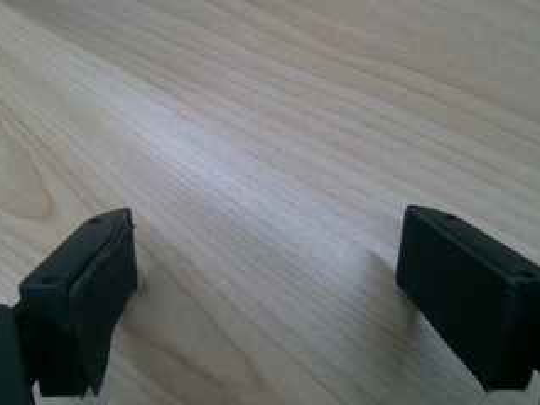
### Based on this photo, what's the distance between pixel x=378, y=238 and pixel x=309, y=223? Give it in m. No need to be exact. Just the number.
0.02

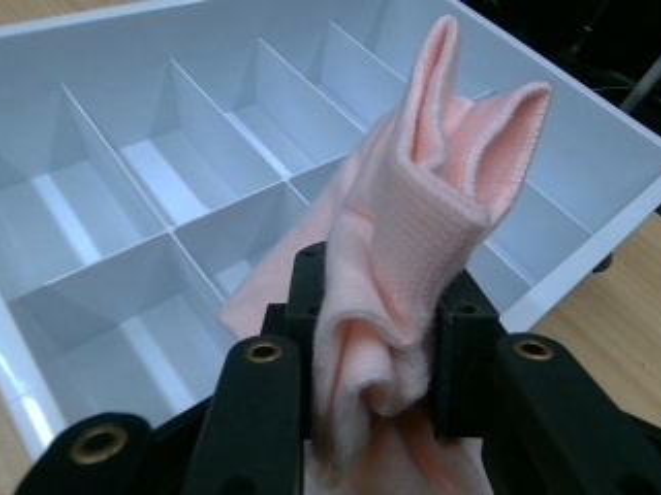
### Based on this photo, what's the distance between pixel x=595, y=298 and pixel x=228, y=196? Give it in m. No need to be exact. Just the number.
0.23

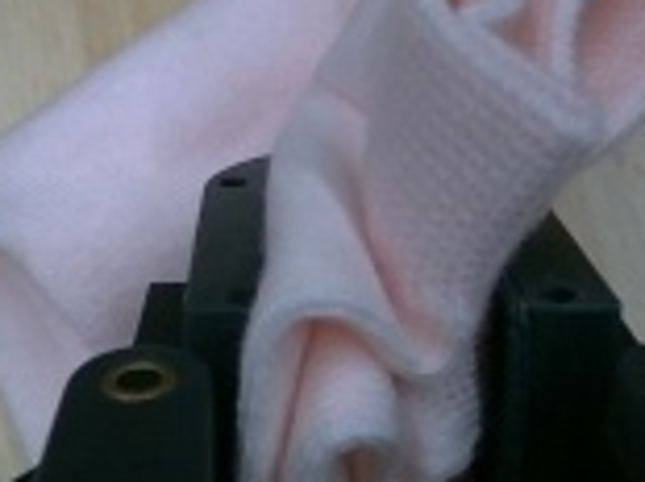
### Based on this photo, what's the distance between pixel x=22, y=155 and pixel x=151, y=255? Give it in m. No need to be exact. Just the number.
0.02

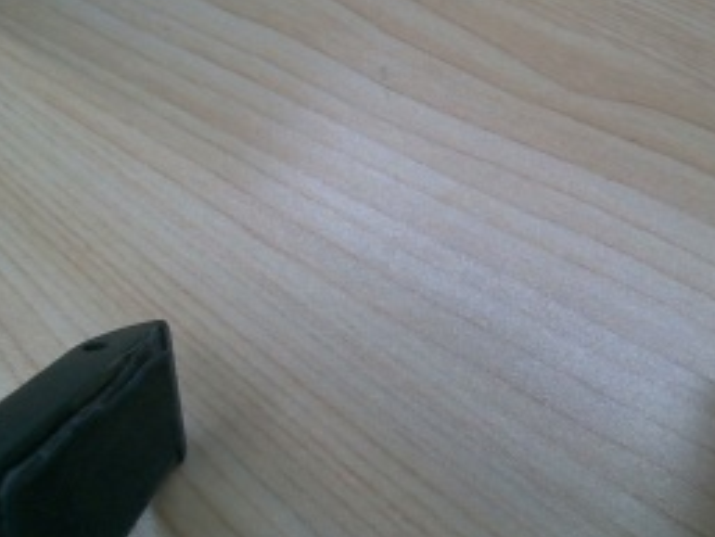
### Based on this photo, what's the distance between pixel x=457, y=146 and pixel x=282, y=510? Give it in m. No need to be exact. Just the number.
0.08

